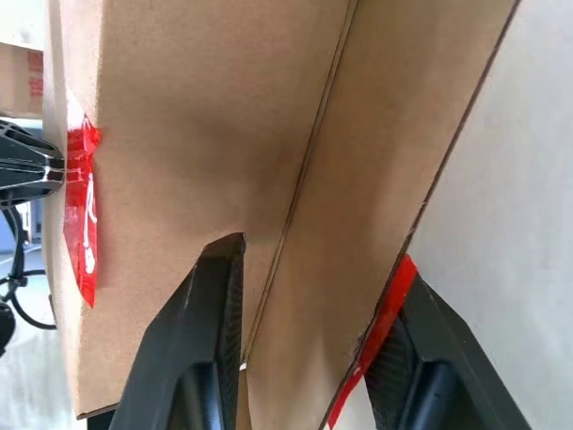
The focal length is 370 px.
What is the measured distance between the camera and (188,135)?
0.262 feet

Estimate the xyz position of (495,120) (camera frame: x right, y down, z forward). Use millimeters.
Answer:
(44, -20, 80)

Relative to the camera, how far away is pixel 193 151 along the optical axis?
82mm

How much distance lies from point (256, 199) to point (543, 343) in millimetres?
71

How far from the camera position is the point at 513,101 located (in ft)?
0.252

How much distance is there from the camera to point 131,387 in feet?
0.187

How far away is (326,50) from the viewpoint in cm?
8.2

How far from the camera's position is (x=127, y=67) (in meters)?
0.066

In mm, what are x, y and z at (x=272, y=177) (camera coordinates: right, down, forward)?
(-4, -10, 96)

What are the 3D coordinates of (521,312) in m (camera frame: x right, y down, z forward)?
(0.049, 0.021, 0.079)

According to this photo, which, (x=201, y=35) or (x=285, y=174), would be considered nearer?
(x=201, y=35)

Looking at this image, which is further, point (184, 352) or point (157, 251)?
point (157, 251)

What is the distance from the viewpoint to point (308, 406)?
3.16 inches

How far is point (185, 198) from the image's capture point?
3.47 inches

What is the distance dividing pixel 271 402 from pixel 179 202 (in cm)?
6.1

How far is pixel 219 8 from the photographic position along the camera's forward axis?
0.067m

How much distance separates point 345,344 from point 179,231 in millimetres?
48

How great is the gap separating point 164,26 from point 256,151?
34 millimetres
